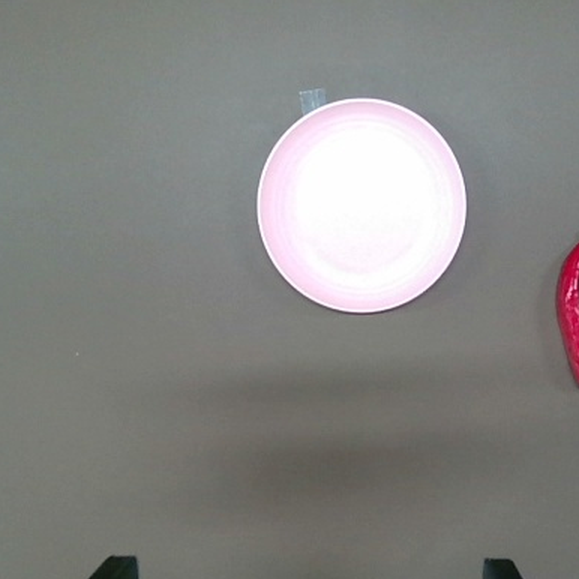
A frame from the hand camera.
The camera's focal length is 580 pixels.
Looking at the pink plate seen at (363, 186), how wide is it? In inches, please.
7.7 inches

